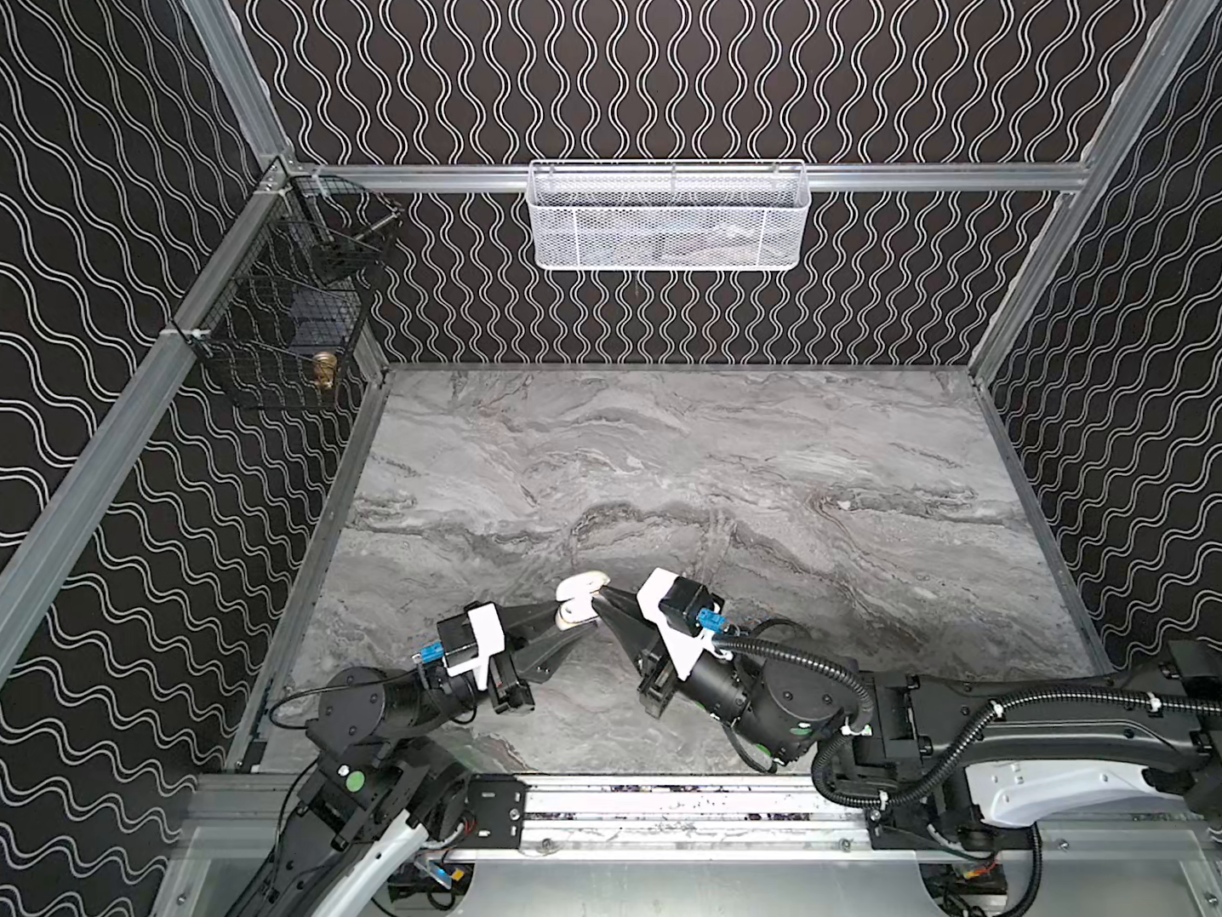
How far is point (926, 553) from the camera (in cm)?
98.7
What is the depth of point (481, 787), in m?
0.77
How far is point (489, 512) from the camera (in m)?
1.03
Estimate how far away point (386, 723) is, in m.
0.50
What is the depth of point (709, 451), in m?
1.10
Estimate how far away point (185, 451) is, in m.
0.74
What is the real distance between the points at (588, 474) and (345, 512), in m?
0.40
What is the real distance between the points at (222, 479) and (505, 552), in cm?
38.8
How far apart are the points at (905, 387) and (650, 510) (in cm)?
55.0
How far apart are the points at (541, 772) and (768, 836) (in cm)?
28.3
